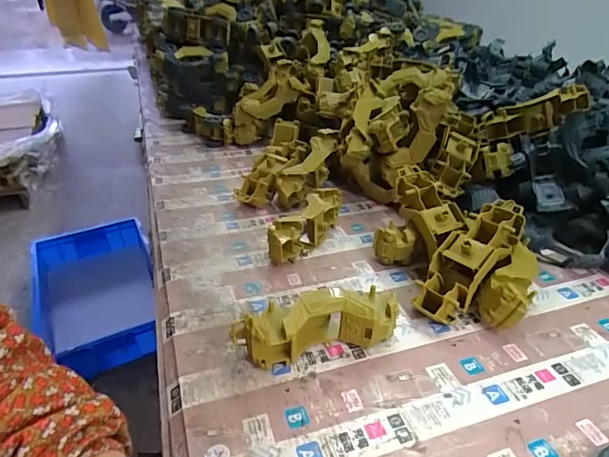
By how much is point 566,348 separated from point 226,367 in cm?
36.7

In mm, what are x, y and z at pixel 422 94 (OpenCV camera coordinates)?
(186, -210, 656)

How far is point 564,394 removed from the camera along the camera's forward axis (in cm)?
40.7

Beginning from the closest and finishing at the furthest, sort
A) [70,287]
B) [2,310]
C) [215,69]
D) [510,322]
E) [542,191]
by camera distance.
[2,310]
[510,322]
[542,191]
[215,69]
[70,287]

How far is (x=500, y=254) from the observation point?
1.572 feet

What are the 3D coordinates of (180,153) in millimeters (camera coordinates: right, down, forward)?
(-278, -167, 936)

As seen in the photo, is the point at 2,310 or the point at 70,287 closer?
the point at 2,310

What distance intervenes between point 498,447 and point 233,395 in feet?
0.791

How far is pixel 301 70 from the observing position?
3.349ft

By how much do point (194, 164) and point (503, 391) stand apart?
0.699 m

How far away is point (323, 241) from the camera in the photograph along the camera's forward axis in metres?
0.633

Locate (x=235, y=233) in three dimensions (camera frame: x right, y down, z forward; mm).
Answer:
(-108, 7, 654)

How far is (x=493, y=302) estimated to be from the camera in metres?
0.460

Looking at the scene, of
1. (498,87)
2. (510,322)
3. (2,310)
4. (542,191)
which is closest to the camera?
(2,310)

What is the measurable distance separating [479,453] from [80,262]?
174.7cm

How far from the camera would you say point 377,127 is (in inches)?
26.90

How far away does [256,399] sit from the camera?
15.73 inches

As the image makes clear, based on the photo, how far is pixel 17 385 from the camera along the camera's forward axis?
0.280 metres

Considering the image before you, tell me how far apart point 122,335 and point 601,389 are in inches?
49.02

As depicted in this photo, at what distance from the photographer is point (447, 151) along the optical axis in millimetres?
684

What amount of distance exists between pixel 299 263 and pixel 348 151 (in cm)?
21.0

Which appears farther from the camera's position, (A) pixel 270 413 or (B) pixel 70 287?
(B) pixel 70 287

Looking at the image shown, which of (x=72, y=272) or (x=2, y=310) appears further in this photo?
(x=72, y=272)
